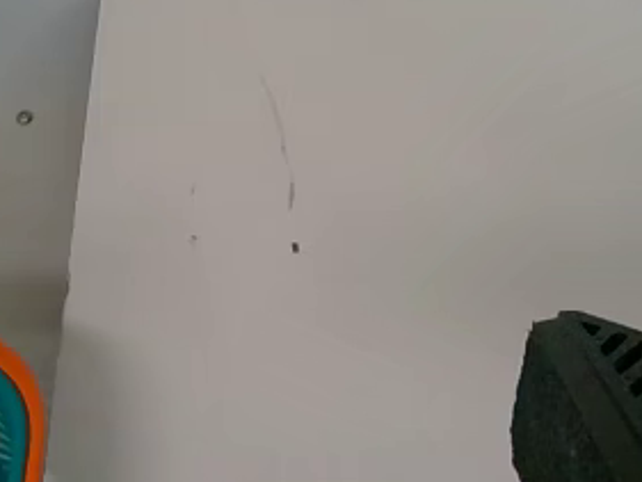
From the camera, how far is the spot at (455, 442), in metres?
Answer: It's roughly 0.459 meters from the lens.
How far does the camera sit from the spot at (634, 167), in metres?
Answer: I'd estimate 0.552 meters.
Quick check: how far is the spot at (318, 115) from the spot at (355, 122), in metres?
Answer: Straight line: 0.023 meters.
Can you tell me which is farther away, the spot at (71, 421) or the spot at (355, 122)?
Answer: That's the spot at (355, 122).
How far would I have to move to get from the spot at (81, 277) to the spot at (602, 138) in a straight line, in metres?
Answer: approx 0.325 meters
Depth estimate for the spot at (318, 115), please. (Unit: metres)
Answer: 0.554 meters or so.
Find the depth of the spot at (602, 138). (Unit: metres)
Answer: Roughly 0.561 meters.
